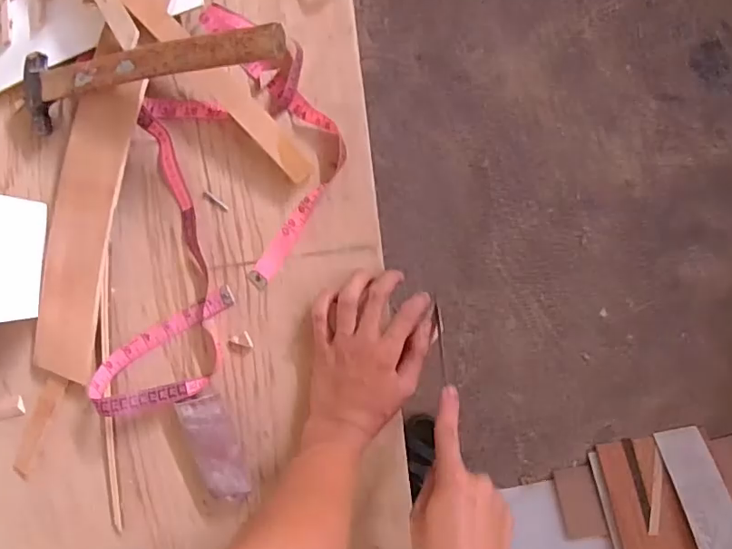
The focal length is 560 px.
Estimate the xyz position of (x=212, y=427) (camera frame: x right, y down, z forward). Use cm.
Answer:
(-14.5, 14.1, 49.5)

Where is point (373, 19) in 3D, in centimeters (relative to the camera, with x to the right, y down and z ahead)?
(1.5, -62.8, 126.8)

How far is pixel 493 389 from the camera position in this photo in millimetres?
1255

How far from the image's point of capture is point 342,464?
42.2 centimetres

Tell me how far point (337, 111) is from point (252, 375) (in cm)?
26.6

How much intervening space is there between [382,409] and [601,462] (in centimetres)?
97.0

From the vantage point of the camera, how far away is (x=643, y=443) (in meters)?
1.204

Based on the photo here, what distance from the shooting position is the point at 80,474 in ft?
1.755

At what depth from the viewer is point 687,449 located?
3.788 ft

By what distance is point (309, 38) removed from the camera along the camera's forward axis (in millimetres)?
522

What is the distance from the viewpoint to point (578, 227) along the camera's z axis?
4.142 feet

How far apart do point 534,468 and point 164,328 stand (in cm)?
101.8

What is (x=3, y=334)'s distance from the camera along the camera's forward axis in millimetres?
525

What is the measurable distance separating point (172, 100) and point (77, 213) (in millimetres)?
147

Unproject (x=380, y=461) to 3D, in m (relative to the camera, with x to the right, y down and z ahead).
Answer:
(0.014, 0.180, 0.517)

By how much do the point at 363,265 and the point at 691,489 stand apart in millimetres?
1043

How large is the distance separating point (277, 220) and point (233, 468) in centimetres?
24.1

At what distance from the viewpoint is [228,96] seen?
1.681ft
